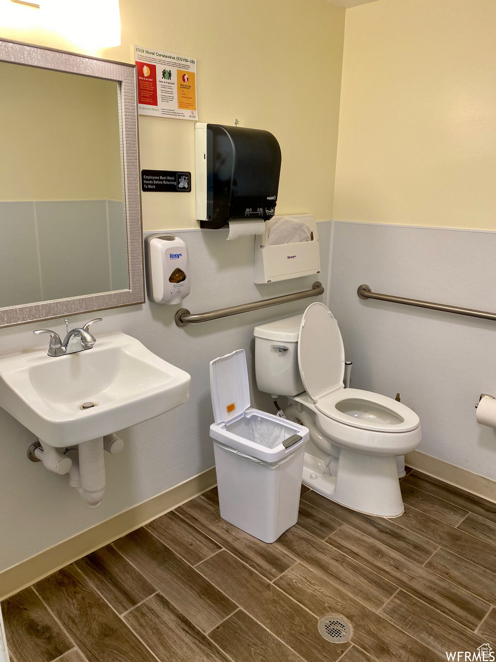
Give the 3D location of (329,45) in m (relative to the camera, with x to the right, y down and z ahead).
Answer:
(0.38, -1.32, 2.34)

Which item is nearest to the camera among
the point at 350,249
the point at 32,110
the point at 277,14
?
the point at 32,110

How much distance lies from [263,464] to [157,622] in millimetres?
609

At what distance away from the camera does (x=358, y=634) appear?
1.58 meters

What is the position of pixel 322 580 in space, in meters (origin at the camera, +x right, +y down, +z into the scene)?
(0.26, 0.88, 1.79)

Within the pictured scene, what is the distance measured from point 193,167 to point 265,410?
1.22 meters

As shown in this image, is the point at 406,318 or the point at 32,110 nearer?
the point at 32,110

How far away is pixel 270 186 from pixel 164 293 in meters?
0.61

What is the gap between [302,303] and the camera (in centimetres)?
259

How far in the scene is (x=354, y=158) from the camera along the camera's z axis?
8.14 ft

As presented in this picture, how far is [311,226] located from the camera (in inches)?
94.4

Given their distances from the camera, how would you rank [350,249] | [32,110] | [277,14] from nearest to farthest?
[32,110], [277,14], [350,249]

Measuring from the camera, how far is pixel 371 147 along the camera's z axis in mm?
2400

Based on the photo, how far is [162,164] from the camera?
71.1 inches

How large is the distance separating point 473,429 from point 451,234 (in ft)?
2.86

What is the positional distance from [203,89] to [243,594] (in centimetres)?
180

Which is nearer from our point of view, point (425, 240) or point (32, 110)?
point (32, 110)

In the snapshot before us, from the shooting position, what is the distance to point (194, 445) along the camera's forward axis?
2195 millimetres

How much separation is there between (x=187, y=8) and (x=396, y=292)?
148 centimetres

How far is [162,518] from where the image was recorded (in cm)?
210

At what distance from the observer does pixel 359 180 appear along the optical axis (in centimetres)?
248

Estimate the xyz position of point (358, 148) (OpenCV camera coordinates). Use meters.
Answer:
(0.53, -0.88, 2.46)

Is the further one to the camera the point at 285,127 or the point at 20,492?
the point at 285,127
